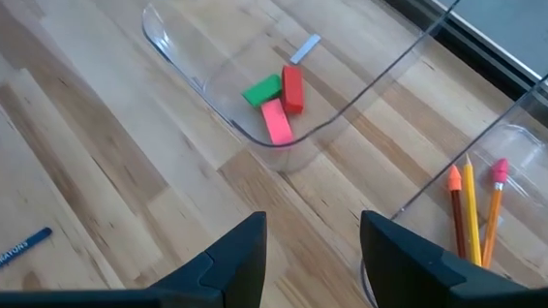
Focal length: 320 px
**How far must you still advance to be level with the blue pen located at x=42, y=235, in cm? Round it. Digits only.**
17

**how far to strafe and how far to raise or lower to aim at the blue pen located at x=42, y=235
Give it in cm. Round it. Digits only. Positive means right and up.**
-25, -11

